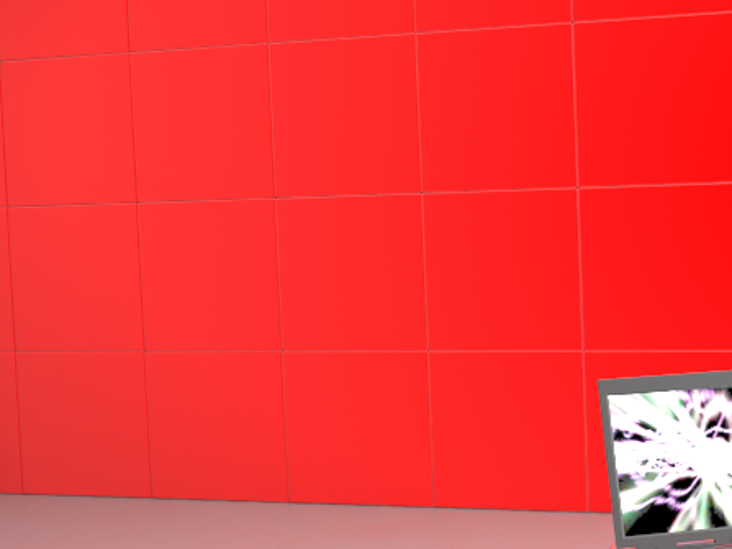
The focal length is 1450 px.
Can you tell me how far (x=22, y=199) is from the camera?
16.6 ft

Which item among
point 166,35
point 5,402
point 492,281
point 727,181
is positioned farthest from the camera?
point 5,402

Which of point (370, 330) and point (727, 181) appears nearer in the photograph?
point (727, 181)

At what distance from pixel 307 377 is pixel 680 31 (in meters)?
1.62

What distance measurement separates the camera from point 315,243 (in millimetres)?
4695

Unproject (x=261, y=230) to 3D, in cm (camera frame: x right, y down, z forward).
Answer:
(-34, -14, 476)

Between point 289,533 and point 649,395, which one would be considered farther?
point 289,533

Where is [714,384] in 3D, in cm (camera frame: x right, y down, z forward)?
(56, 17, 229)

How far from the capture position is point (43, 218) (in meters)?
5.04

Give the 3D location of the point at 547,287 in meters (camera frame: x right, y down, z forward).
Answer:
(0.56, 0.04, 4.44)

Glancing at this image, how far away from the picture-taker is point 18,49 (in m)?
5.02

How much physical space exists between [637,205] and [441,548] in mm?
1170

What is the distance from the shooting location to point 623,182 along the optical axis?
4.34 metres

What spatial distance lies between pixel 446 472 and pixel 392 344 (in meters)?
0.44

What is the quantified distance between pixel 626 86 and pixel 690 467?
2248mm

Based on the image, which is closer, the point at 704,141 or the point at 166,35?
the point at 704,141

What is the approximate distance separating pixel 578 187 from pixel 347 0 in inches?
37.3

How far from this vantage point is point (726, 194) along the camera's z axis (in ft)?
13.9

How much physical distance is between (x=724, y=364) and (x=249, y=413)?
1.56 m

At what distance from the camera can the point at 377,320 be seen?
15.2 feet

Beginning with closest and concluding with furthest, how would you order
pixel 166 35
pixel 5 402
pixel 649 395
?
pixel 649 395 < pixel 166 35 < pixel 5 402

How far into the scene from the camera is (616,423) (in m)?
2.25

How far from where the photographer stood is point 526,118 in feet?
14.5
